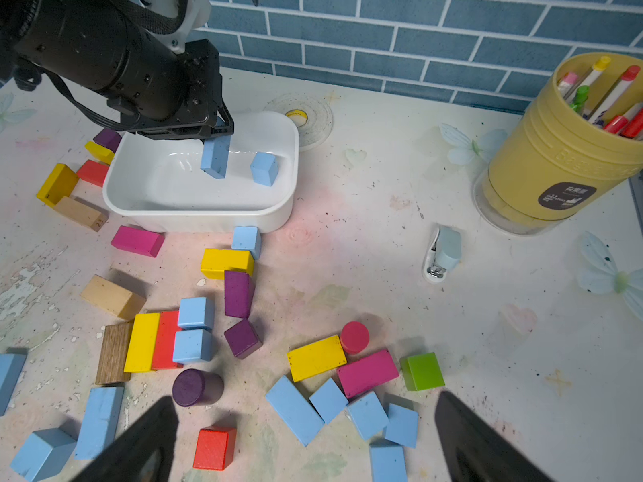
If you edit the photo so the blue block at column 285, row 399 and the cube at column 422, row 374 trade places, would the blue block at column 285, row 399 then be on the left or right of the cube at column 422, row 374?
right
If the gripper sweeps from the far right of the camera view to the far left, does it pass the cube at column 422, row 374 before or after passing its current position?
before
